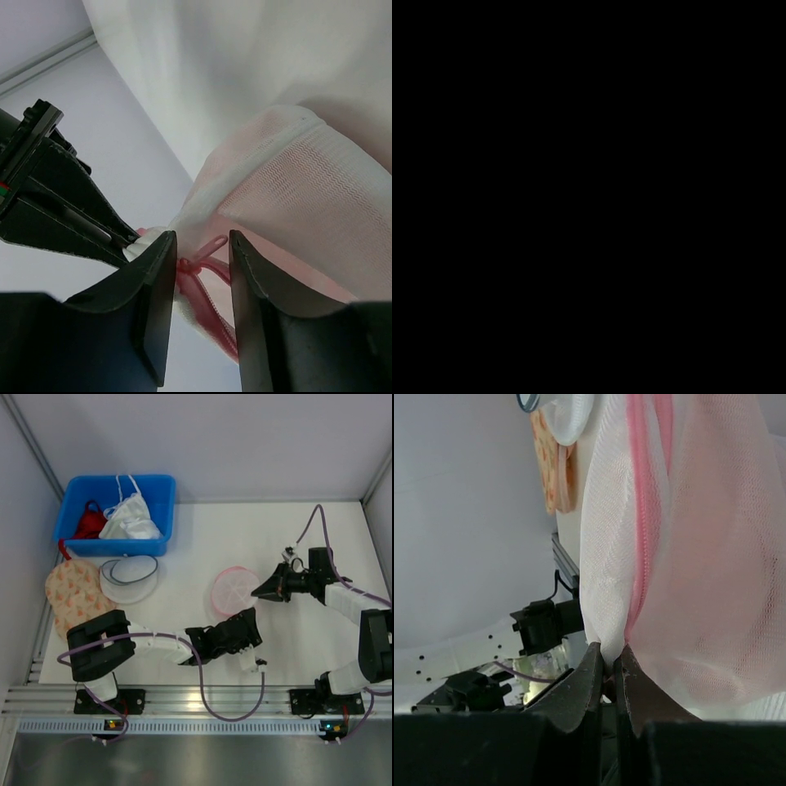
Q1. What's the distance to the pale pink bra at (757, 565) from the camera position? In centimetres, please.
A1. 14.2 centimetres.

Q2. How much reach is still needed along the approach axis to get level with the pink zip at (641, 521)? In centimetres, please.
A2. 0.9 centimetres.

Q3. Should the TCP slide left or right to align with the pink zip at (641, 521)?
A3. Right.

